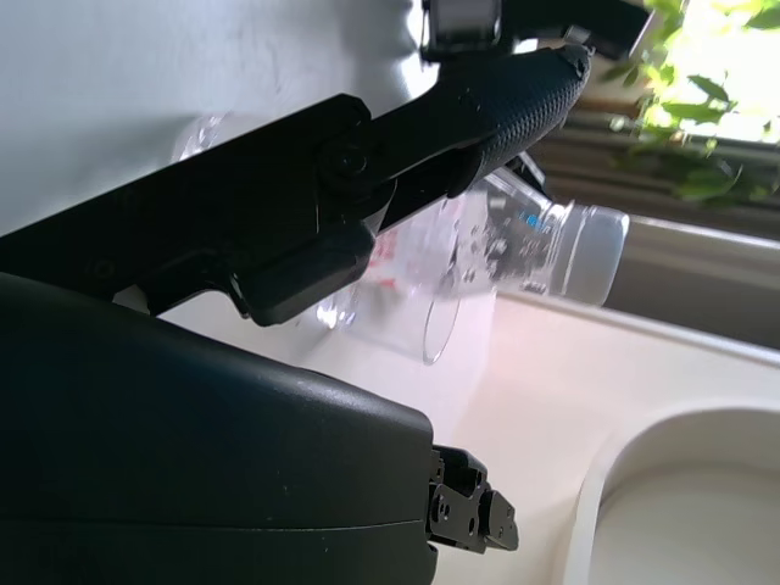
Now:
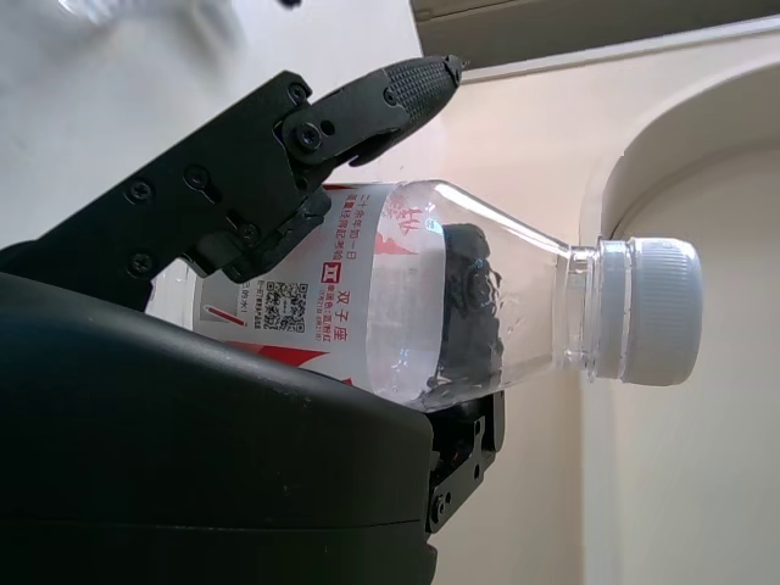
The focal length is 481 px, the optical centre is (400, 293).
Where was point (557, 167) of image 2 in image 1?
[599, 417]
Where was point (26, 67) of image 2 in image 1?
[304, 349]
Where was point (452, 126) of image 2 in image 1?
[514, 342]
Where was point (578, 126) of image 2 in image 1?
[625, 386]
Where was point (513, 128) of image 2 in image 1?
[567, 365]
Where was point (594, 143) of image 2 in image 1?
[636, 407]
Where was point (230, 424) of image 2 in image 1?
on the gripper
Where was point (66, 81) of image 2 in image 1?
[318, 354]
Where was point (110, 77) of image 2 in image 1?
[340, 346]
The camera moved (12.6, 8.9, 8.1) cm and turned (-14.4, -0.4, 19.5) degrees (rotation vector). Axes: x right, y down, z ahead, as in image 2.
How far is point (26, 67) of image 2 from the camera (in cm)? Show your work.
Match in image 1: (304, 349)
Lens distortion: small
With the camera's turn undone = (304, 349) rotated by (14.4, 0.4, -19.5) degrees = (312, 258)
Parallax in x = 312 - 26 = 286 px
Pixels from centre = 312 - 400 = -88 px
Depth = (focal length × move right - pixels from centre × move ahead) / parallax = (481 × 12.6 - (-88) × 8.1) / 286 = (6060.6 - (-712.8)) / 286 = 6773.4 / 286 = 23.7 cm
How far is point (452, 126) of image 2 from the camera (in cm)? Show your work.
Match in image 1: (514, 342)
Lens distortion: small
With the camera's turn undone = (514, 342) rotated by (14.4, 0.4, -19.5) degrees = (509, 180)
Parallax in x = 509 - 452 = 57 px
Pixels from centre = 509 - 400 = 109 px
Depth = (focal length × move right - pixels from centre × move ahead) / parallax = (481 × 12.6 - 109 × 8.1) / 57 = (6060.6 - 882.9) / 57 = 5177.7 / 57 = 90.8 cm
